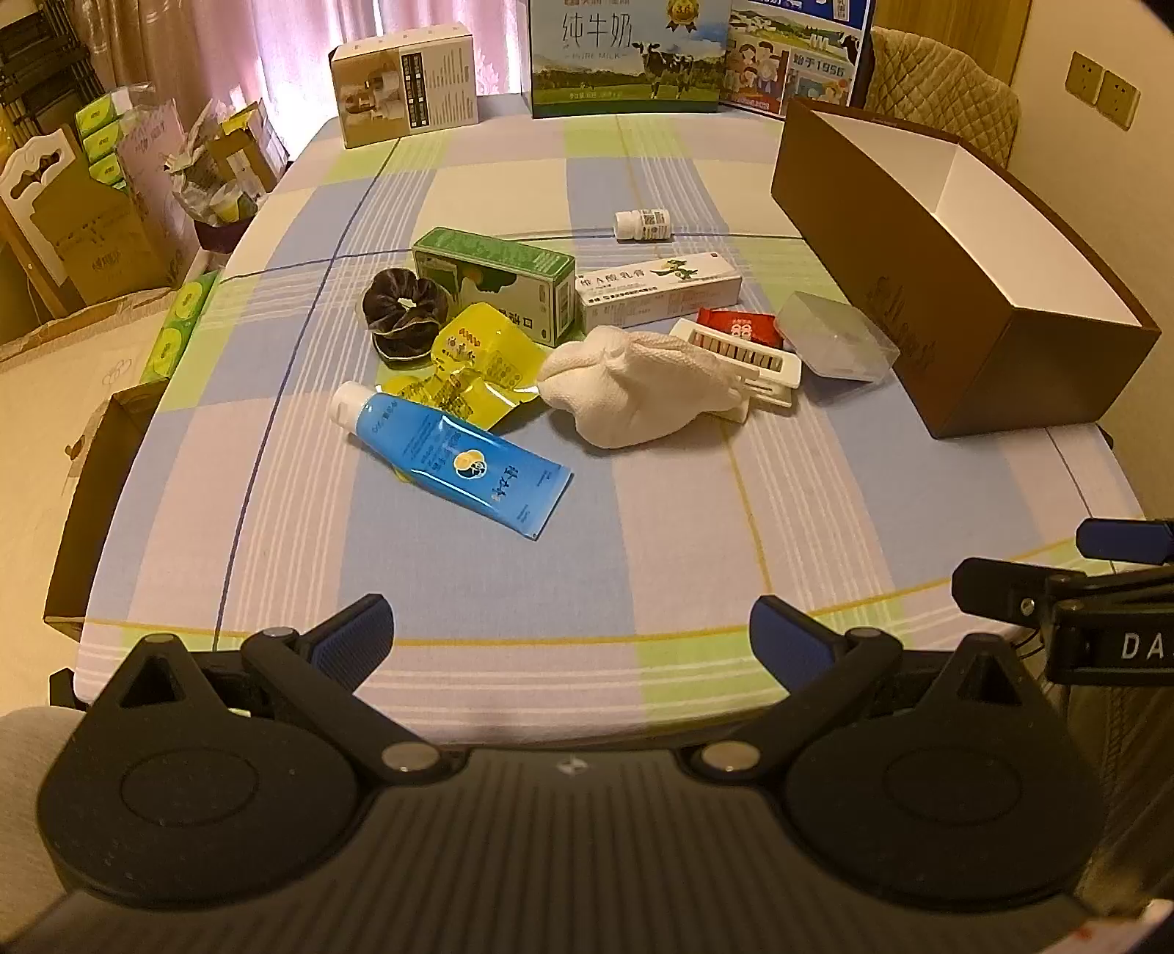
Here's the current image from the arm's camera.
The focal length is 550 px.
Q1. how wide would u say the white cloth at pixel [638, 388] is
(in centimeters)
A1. 9.3 cm, roughly.

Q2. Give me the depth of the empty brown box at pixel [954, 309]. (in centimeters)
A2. Approximately 27.1 cm.

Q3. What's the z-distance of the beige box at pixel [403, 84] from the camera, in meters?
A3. Roughly 0.539 m from the viewpoint.

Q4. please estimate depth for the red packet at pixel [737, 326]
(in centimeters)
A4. Maybe 34.0 cm.

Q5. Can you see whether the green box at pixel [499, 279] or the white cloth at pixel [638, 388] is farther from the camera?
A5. That's the green box.

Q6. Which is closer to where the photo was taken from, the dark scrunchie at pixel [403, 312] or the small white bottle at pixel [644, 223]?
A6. Looks like the dark scrunchie.

